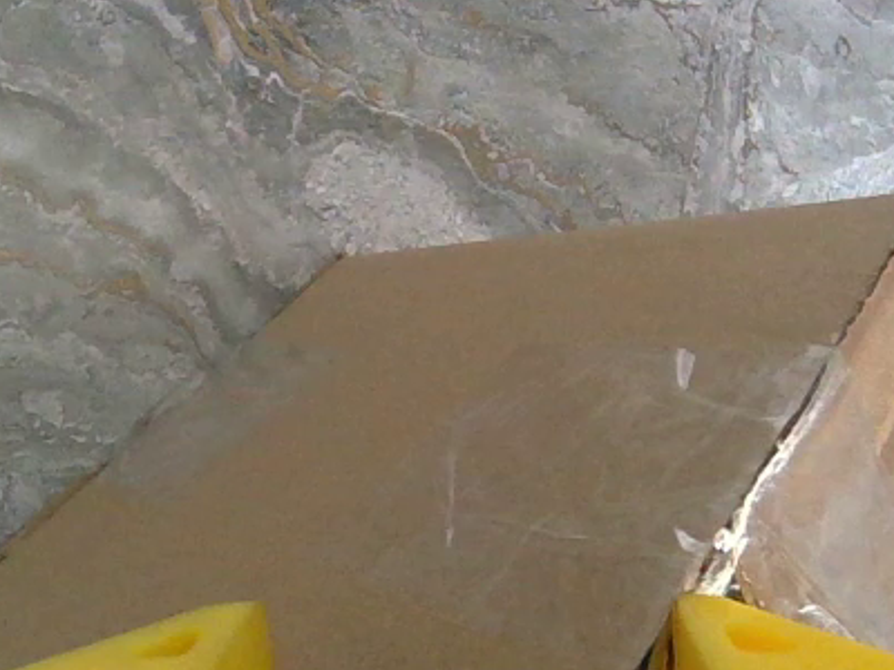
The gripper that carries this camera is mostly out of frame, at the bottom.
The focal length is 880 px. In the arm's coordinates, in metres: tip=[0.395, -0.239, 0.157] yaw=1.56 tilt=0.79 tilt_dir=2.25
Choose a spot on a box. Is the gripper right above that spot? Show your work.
Box: pixel (468, 470)
Going straight down, the gripper lands at: (450, 646)
Error right in the picture ≈ 0.021 m
Error up in the picture ≈ 0.014 m
Picture right, in the arm's axes = (cos(yaw), sin(yaw)) = (cos(1.56), sin(1.56)) = (0.011, 1.000)
Picture up, in the arm's axes = (-sin(yaw), cos(yaw)) = (-1.000, 0.011)
Move = error right * picture right + error up * picture up = 0.021 * (0.011, 1.000) + 0.014 * (-1.000, 0.011) = (-0.014, 0.021) m
Goal = tip + move = (0.395, -0.239) + (-0.014, 0.021) = (0.381, -0.218) m
Distance to move = sqrt((-0.014)^2 + 0.021^2) = 0.025 m
Lined up (within 0.02 m)? 0.025 >= 0.02, so no
